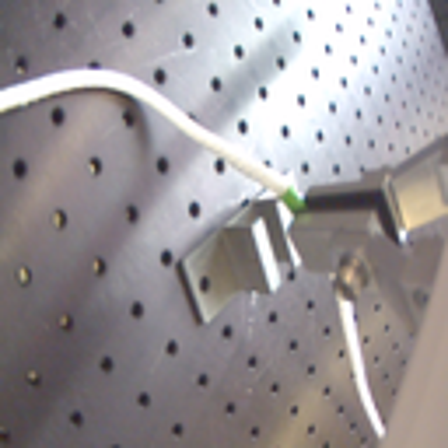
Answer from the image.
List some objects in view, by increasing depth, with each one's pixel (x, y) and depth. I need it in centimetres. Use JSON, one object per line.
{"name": "white cable", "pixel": [50, 85], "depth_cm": 13.9}
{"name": "metal bracket", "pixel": [246, 253], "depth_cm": 18.4}

